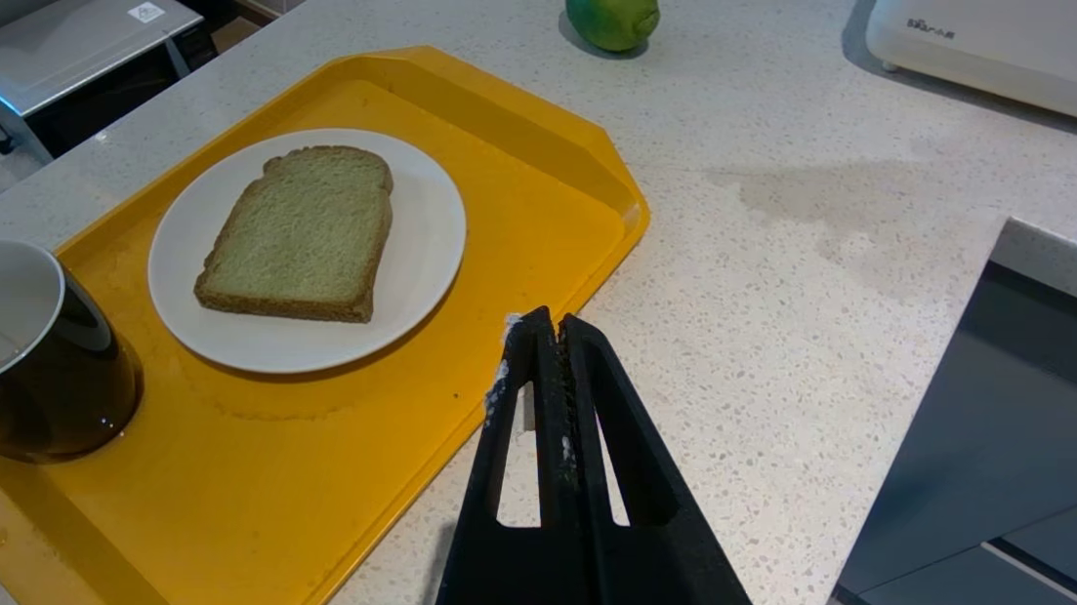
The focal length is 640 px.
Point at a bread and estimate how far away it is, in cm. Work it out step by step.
Position in the image: (298, 245)
Opposite edges: (226, 223), (386, 238)
Size in the image = √((386 − 226)² + (238 − 223)²) = 161 px
True size ≈ 10.2 cm
Depth = focal length × true size ÷ size in the image = 640 × 10.2 ÷ 161 = 40.5 cm
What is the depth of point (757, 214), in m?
0.45
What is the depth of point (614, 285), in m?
0.41
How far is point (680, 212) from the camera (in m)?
0.45
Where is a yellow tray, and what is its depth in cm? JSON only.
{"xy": [172, 547], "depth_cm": 32.5}
